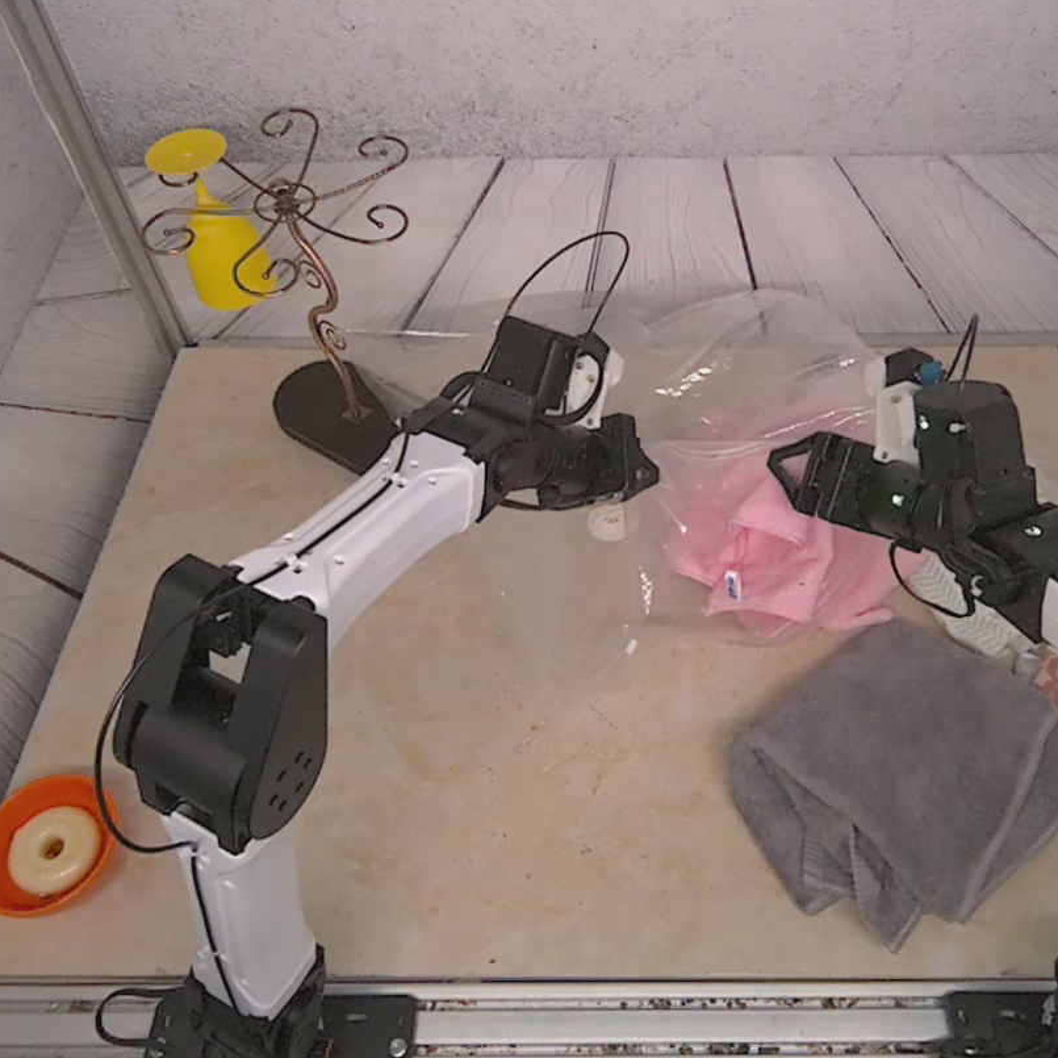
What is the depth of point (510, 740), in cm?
90.8
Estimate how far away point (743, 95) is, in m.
1.029
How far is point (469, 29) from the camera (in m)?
0.970
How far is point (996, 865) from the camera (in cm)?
80.8
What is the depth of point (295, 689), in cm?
48.6
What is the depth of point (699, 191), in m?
1.112
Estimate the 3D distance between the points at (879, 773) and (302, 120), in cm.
80.2
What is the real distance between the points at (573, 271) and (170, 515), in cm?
58.9
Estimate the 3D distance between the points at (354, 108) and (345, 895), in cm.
75.0
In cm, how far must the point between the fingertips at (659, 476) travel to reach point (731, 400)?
14.5
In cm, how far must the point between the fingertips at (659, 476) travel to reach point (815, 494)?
16.5
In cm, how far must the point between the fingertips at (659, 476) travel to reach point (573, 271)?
23.3
